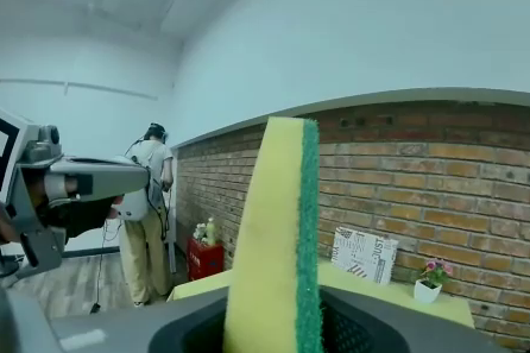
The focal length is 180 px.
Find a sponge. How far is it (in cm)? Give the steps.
Position in the image: (283, 219)
Endpoints: (233, 271), (316, 271)
Apparent size = 316 - 233 = 83 px
True size: about 4.0 cm
Distance = focal length * true size / apparent size = 180 * 4.0 / 83 = 8.7 cm
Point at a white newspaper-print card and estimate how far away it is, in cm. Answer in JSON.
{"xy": [365, 254], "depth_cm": 64.1}
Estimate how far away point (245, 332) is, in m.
0.068
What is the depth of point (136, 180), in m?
0.158
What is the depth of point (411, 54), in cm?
41.3
